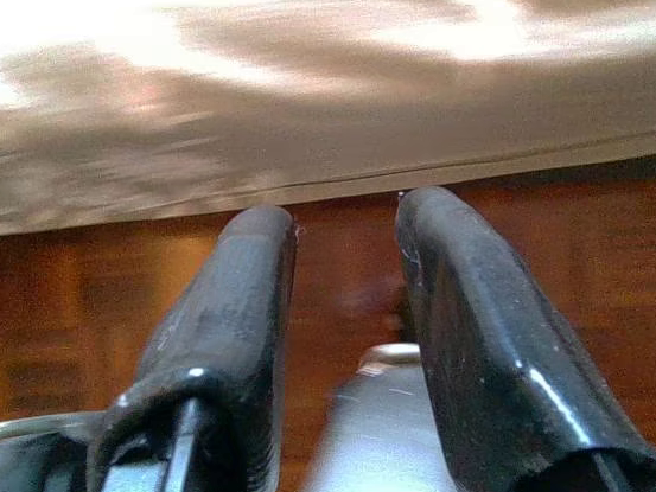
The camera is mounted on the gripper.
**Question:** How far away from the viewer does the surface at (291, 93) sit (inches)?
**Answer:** approximately 11.5 in

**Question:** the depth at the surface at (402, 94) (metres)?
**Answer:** approximately 0.292 m

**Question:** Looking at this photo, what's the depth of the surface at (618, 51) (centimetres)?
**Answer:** approximately 26.7 cm

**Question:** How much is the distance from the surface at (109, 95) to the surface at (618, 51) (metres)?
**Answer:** approximately 0.307 m

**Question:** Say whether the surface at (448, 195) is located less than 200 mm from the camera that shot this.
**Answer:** yes

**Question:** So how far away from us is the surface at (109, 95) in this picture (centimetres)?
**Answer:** approximately 29.8 cm

